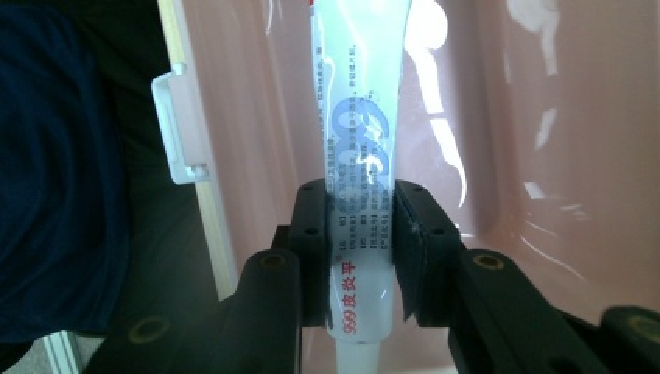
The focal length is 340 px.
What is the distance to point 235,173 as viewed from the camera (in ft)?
0.830

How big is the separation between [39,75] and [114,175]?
0.328 ft

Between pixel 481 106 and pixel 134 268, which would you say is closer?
pixel 481 106

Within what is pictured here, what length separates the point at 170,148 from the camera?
14.5cm

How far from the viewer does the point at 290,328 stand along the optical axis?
54mm

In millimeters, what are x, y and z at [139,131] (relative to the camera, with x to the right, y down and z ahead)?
(-177, -51, 314)

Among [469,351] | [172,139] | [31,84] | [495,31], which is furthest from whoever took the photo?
[31,84]

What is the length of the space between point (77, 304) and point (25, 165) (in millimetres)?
133

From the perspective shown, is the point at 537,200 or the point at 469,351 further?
the point at 537,200

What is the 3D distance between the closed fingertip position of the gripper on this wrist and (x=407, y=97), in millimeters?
149

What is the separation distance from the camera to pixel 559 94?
22.7 centimetres

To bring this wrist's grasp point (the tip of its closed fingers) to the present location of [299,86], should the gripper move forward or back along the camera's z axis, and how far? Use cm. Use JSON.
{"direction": "forward", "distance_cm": 12.7}

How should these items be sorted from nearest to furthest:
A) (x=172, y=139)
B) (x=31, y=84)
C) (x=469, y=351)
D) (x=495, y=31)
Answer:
(x=469, y=351) → (x=172, y=139) → (x=495, y=31) → (x=31, y=84)

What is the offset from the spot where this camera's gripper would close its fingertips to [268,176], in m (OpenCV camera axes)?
(-0.054, -0.014, 0.140)

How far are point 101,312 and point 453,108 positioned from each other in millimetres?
366

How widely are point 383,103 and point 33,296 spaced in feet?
1.214

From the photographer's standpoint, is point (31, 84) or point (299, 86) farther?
point (31, 84)

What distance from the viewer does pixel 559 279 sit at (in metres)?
0.245

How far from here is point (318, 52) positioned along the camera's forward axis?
0.085 m

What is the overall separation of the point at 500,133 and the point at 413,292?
0.630ft

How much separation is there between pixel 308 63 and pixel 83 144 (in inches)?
8.12

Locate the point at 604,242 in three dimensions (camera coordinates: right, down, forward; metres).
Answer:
(0.195, 0.040, 0.238)

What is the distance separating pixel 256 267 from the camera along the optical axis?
0.069 m

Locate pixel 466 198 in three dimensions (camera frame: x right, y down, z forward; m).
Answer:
(0.098, 0.009, 0.242)

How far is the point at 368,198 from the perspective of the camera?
9.3 centimetres

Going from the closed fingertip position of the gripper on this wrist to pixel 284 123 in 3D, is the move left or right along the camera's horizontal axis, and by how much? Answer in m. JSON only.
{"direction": "left", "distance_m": 0.042}

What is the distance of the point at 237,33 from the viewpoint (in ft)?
0.785
